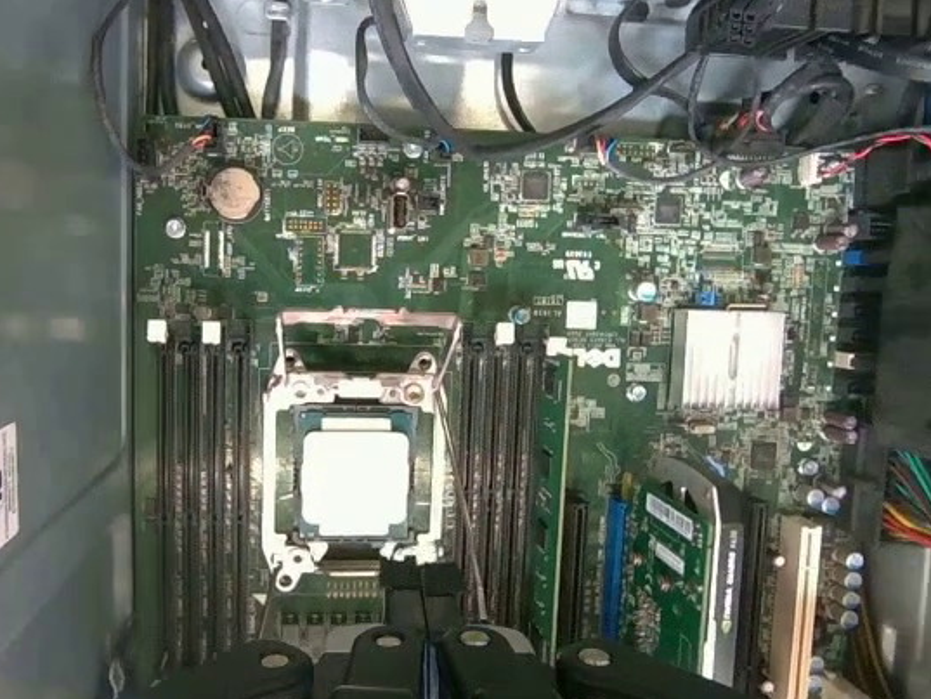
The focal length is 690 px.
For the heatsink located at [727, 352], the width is 4.8 cm.
